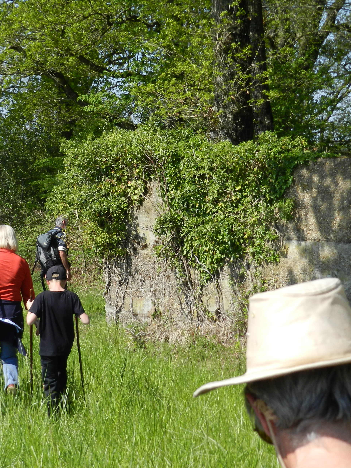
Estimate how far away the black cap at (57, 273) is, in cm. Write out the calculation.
Opposite edges: (45, 273), (67, 273)
Real span: about 18.0 cm
Span in pixels = 67 - 45 = 22 px
Focal length: about 1260 px
Depth = focal length * real span / span in pixels = 1260 * 18.0 / 22 = 1030.9 cm
